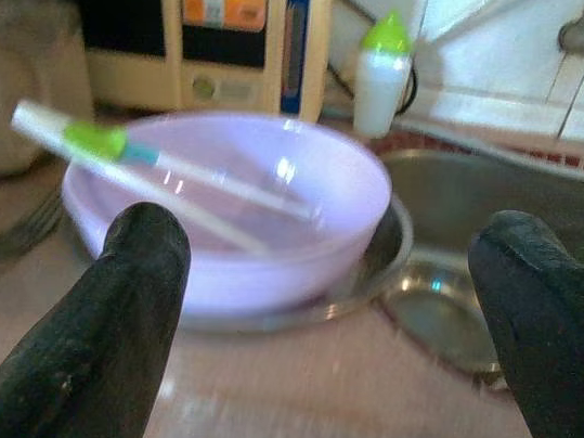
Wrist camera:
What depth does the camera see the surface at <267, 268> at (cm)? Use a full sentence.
From where the picture was taken, the surface at <267, 268> is about 16.1 centimeters away.
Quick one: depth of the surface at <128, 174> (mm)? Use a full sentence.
The surface at <128, 174> has a depth from the camera of 202 millimeters.
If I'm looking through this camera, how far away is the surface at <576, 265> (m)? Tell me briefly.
The surface at <576, 265> is at a depth of 0.077 meters.
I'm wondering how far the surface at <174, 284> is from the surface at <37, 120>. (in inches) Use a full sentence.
A straight line from the surface at <37, 120> to the surface at <174, 284> would be 6.0 inches long.
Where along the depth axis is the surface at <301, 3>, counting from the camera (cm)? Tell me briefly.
The depth of the surface at <301, 3> is 34.6 centimeters.
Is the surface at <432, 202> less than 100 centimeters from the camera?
Yes
